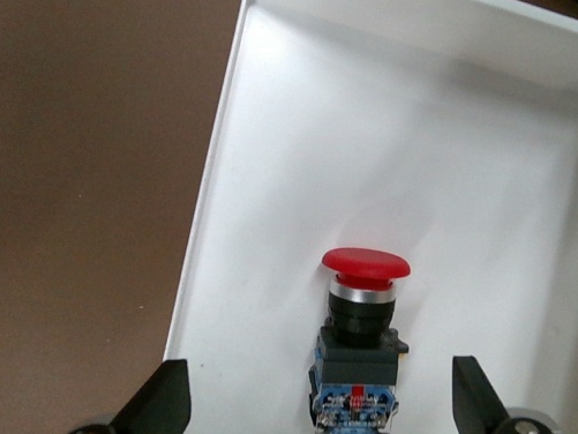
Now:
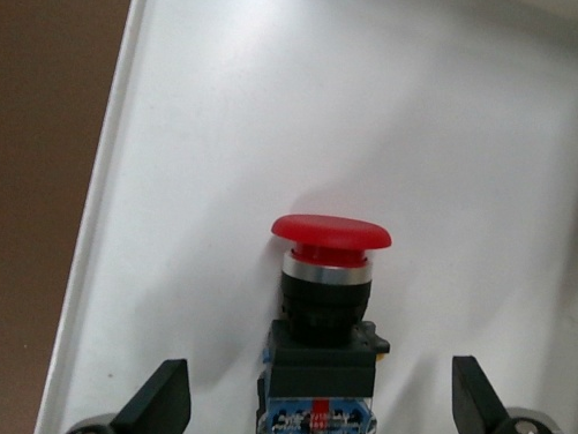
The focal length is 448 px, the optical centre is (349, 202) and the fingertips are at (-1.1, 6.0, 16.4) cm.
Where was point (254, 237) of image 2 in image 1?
[307, 263]
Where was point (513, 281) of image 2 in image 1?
[510, 297]
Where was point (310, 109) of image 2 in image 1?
[351, 167]
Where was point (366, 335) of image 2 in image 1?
[391, 339]
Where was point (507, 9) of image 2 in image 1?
[505, 84]
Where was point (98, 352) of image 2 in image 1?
[194, 348]
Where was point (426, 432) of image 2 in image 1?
[438, 411]
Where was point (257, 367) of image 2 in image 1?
[309, 361]
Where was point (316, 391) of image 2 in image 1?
[354, 380]
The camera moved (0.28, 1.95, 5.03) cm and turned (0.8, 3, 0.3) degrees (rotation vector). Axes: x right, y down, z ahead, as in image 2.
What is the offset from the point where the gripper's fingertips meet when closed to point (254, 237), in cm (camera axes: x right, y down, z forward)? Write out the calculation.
Same point in image 1: (307, 263)
Lens distortion: small
With the camera's turn undone = (307, 263) rotated by (-0.8, -3, -0.3) degrees = (283, 270)
Disparity in y = 270 − 237 = 33 px
Pixels from centre = 270 − 202 = 68 px
Depth = (focal length × move down − pixels from centre × move ahead) / disparity = (448 × 1.95 − 68 × 5.03) / 33 = (873.6 − 342.04) / 33 = 531.56 / 33 = 16.1 cm
Right of the camera = (x − centre x) × depth / focal length = (254 − 349) × 16.1 / 448 = -3.4 cm
Down from the camera = (y − centre y) × depth / focal length = (237 − 202) × 16.1 / 448 = 1.3 cm
From the fingertips = (right, down, depth) − fingertips = (-3.4, 1.3, 16.1) − (-1.1, 6.0, 16.4) = (-2.3, -4.7, -0.3) cm
Would the fingertips close on that exact spot? no
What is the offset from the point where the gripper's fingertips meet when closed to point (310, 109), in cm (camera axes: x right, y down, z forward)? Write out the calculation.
Same point in image 1: (351, 167)
Lens distortion: small
With the camera's turn undone = (351, 167) rotated by (-0.8, -3, -0.3) degrees = (327, 173)
Disparity in y = 173 − 109 = 64 px
Pixels from centre = 173 − 202 = -29 px
Depth = (focal length × move down − pixels from centre × move ahead) / disparity = (448 × 1.95 − (-29) × 5.03) / 64 = (873.6 − (-145.87)) / 64 = 1019.47 / 64 = 15.9 cm
Right of the camera = (x − centre x) × depth / focal length = (310 − 349) × 15.9 / 448 = -1.4 cm
Down from the camera = (y − centre y) × depth / focal length = (109 − 202) × 15.9 / 448 = -3.3 cm
From the fingertips = (right, down, depth) − fingertips = (-1.4, -3.3, 15.9) − (-1.1, 6.0, 16.4) = (-0.3, -9.3, -0.5) cm
Would the fingertips close on that exact spot? no
